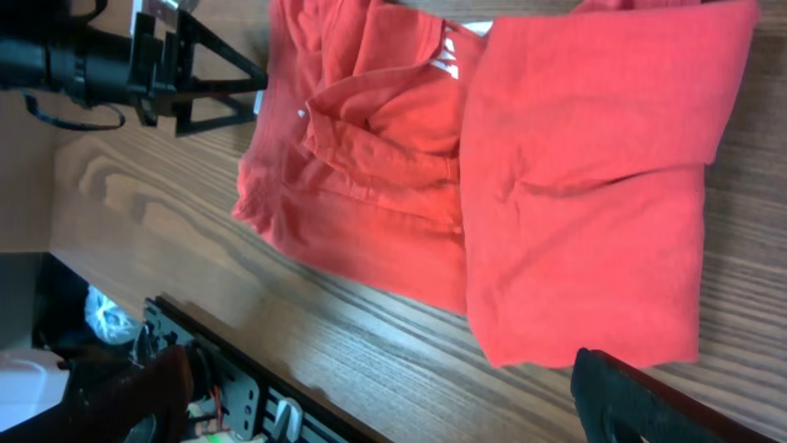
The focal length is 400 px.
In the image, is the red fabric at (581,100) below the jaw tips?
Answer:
No.
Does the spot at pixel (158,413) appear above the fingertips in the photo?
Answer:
No.
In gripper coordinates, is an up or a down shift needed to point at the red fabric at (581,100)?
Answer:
Shift up.
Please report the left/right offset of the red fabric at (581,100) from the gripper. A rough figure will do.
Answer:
From here, 11 centimeters right.
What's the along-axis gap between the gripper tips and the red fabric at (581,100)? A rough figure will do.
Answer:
The red fabric at (581,100) is 16 centimeters ahead.
